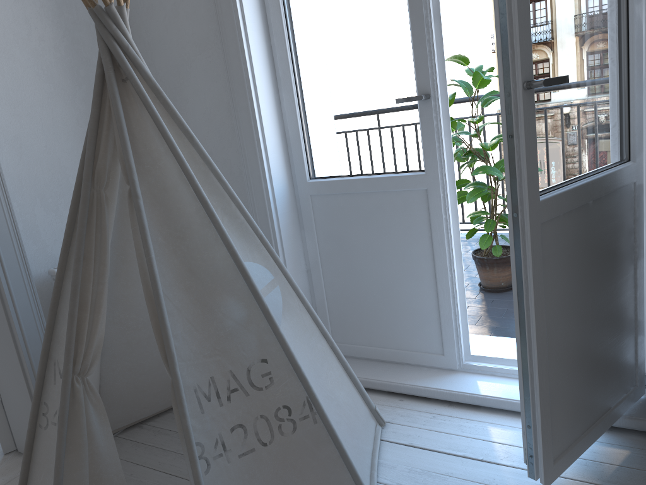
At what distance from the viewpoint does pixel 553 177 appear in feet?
4.43

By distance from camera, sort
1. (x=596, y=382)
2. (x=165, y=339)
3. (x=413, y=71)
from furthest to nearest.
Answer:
1. (x=413, y=71)
2. (x=596, y=382)
3. (x=165, y=339)

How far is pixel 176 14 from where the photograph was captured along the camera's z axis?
2192 millimetres

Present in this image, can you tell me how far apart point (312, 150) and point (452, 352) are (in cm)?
95

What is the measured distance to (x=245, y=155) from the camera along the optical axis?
2170 millimetres

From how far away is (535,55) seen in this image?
49.2 inches

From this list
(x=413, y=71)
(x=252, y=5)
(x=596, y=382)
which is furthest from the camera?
(x=252, y=5)

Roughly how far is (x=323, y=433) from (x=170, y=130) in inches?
36.9

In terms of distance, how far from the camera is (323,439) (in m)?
1.52

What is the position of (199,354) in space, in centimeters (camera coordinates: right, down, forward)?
(-31, 27, 143)

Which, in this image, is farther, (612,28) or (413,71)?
(413,71)

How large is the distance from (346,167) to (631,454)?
4.35 ft

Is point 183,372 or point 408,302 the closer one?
point 183,372

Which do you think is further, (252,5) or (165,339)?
(252,5)

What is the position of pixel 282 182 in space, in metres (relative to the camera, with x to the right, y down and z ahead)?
(-0.16, -0.26, 2.23)

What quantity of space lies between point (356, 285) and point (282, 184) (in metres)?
0.51

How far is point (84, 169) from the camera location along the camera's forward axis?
4.77 feet

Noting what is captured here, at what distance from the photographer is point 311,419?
4.97 feet

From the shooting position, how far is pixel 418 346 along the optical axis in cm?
221

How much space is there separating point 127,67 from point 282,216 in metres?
0.91

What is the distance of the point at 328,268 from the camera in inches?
91.3

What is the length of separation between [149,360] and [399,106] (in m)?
1.30

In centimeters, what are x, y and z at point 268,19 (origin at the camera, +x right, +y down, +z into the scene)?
(-21, -87, 214)
